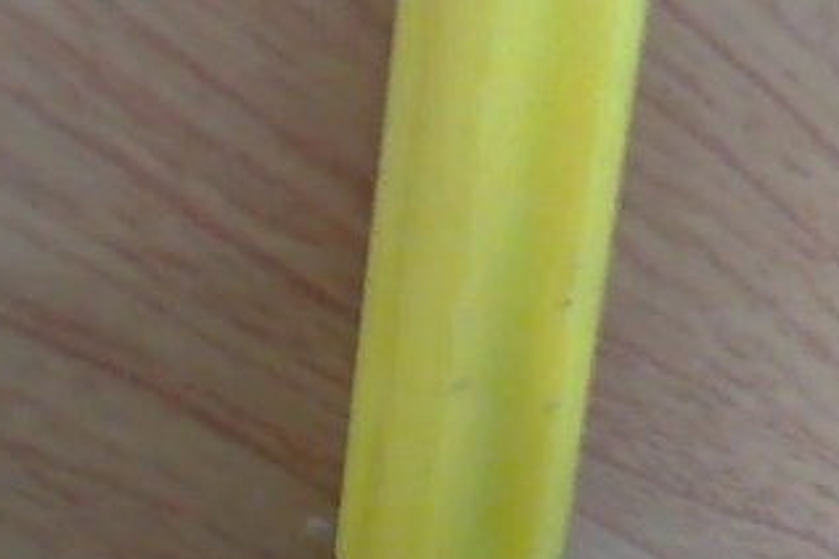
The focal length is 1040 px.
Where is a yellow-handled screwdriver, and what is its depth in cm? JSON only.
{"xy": [517, 35], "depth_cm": 7.4}
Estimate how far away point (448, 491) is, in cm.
8.1
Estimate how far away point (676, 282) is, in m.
0.10
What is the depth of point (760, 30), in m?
0.09
